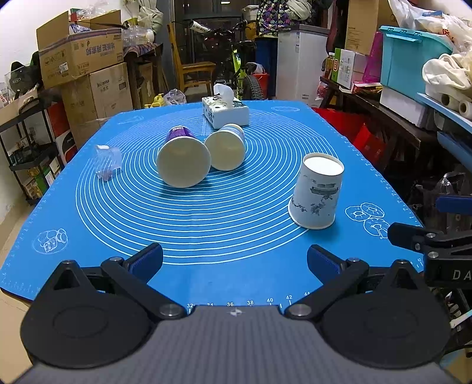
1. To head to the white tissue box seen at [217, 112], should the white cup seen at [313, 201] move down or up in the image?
up
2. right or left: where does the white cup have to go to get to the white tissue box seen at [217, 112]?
left
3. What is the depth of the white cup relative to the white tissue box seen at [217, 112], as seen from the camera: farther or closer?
closer
